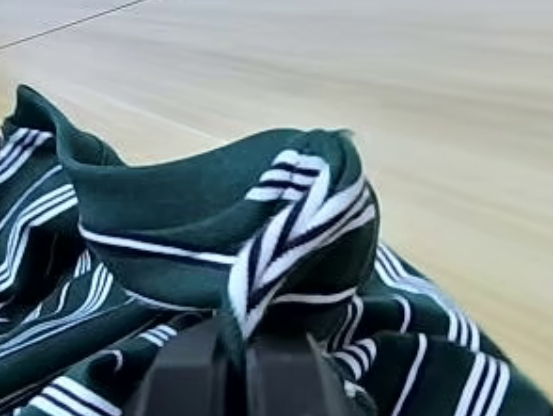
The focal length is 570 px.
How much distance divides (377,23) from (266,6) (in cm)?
18.4

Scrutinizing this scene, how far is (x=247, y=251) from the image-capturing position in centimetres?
9.7

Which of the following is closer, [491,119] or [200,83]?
[491,119]

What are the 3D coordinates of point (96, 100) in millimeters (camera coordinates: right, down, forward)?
(-155, -91, 498)

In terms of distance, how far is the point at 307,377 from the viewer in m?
0.076

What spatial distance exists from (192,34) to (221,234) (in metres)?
0.541

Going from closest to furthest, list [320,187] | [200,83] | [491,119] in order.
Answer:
[320,187] → [491,119] → [200,83]

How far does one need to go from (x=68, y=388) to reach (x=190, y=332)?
0.117ft

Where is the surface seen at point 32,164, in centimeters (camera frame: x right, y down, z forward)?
(-9.4, -1.6, 22.0)

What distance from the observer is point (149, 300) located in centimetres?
13.5

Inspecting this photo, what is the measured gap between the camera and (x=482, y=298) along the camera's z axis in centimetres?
20.0

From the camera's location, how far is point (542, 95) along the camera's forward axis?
31.8 centimetres

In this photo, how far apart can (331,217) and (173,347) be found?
36mm

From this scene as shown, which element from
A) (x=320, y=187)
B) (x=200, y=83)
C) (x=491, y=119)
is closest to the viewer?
(x=320, y=187)

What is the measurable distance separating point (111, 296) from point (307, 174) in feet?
0.270

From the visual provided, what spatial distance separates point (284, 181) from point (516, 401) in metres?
0.068

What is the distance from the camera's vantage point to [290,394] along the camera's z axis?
0.072 metres

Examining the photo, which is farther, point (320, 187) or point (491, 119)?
point (491, 119)

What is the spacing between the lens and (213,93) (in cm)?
44.6

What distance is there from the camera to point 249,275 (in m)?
0.093

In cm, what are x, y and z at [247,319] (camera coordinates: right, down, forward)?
(-0.5, 1.8, 9.0)

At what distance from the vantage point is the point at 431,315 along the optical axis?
15.0 cm
